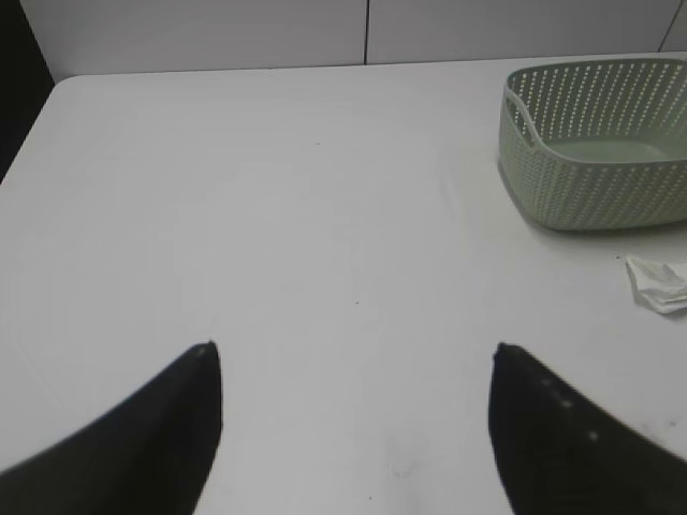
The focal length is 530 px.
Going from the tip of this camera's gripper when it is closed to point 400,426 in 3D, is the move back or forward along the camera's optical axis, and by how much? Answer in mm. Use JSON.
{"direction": "forward", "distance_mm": 225}

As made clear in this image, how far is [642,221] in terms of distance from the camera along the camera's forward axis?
0.45m

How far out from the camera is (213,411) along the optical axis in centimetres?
11.3

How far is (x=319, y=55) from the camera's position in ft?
2.21

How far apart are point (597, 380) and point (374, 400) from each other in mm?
156

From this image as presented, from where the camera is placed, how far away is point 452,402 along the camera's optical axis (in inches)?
14.06

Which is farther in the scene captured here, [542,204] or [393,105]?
[393,105]

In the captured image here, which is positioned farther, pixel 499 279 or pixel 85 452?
pixel 499 279

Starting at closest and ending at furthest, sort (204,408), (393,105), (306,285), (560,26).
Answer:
1. (204,408)
2. (306,285)
3. (393,105)
4. (560,26)

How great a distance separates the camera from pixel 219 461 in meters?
0.33

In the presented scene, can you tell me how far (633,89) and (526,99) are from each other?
0.361ft

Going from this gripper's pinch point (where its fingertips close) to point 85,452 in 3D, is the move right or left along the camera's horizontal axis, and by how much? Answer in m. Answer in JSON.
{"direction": "left", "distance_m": 0.039}

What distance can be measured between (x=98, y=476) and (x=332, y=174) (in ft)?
1.54

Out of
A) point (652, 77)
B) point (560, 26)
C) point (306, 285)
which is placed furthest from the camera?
point (560, 26)

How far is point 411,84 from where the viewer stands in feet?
2.13

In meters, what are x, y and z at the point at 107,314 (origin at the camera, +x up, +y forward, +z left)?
(-0.057, 0.408, 0.181)

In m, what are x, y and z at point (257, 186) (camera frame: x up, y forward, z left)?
(0.053, 0.515, 0.084)

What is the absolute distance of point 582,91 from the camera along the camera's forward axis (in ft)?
1.72

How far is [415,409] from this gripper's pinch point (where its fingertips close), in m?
0.25

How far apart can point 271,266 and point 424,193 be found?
16.7 centimetres

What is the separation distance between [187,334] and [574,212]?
1.066ft

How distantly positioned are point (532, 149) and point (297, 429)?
0.28 m

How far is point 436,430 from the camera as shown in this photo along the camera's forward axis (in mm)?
344

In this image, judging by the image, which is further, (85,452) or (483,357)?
(483,357)

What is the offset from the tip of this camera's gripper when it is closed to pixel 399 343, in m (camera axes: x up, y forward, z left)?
(-0.045, 0.269, -0.039)

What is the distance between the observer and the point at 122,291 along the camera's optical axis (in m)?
0.42

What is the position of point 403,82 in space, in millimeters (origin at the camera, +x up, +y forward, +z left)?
(195, 651, -73)
